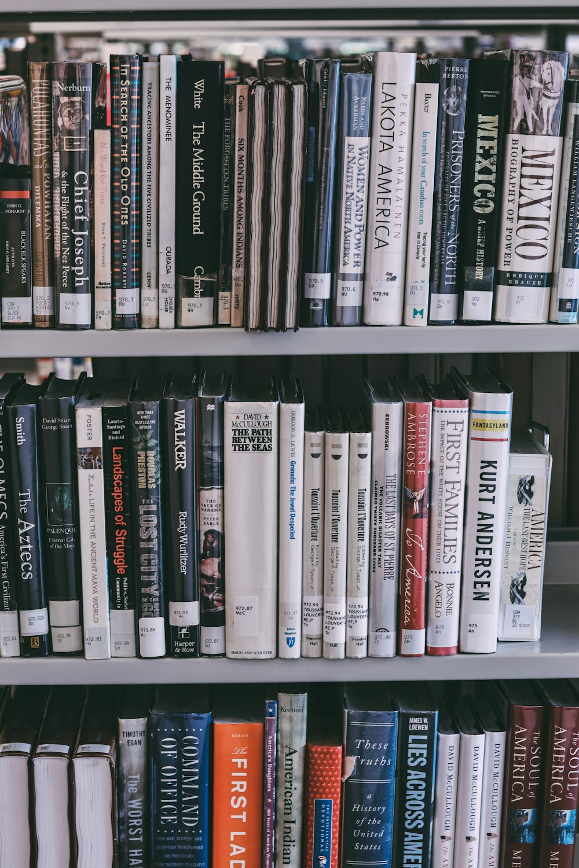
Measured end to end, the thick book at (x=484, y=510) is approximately 0.254m.
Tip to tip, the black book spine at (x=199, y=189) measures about 0.224m.
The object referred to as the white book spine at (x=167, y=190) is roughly 0.230m long.
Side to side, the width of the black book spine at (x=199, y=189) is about 0.033m.
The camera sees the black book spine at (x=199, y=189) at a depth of 0.982m.
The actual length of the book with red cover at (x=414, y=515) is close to 0.249m.
